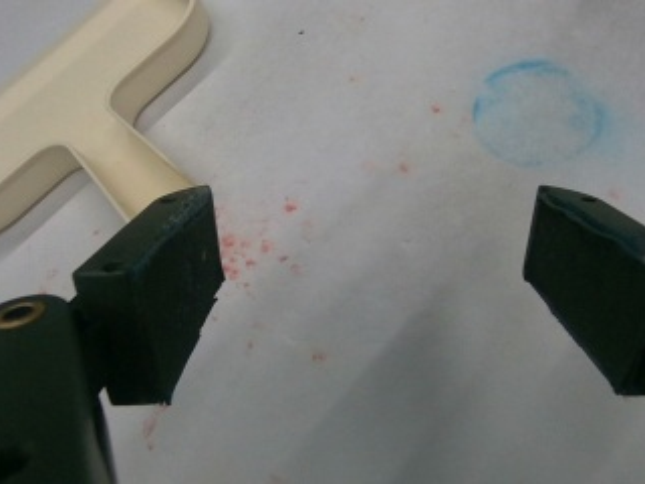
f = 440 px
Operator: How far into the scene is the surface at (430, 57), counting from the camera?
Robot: The camera is 184 millimeters from the surface at (430, 57).
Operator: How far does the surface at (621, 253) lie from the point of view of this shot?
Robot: Looks like 73 millimeters.
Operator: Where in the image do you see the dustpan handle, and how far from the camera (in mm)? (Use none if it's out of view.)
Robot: (113, 160), 211 millimeters
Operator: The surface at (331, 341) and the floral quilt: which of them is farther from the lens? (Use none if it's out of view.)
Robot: none
